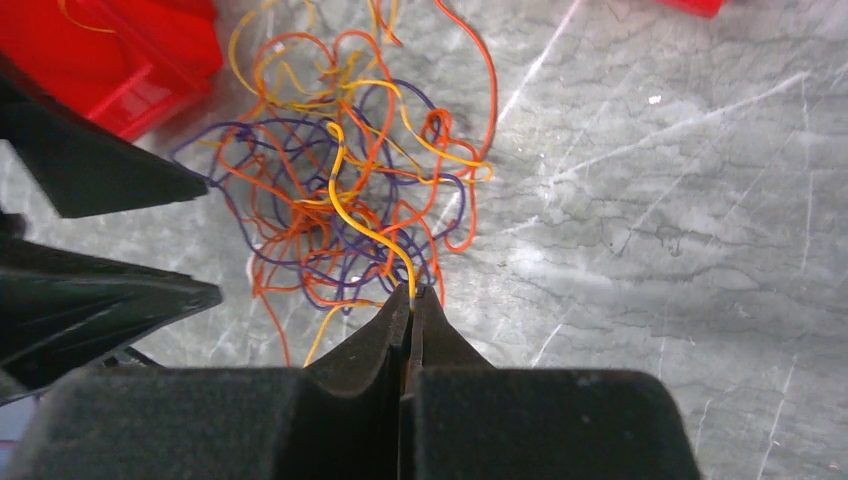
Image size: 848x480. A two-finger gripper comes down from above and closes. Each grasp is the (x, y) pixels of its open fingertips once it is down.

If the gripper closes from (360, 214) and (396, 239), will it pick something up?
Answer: No

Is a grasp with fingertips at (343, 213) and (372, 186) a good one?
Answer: Yes

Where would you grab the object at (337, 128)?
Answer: [[334, 231], [387, 168]]

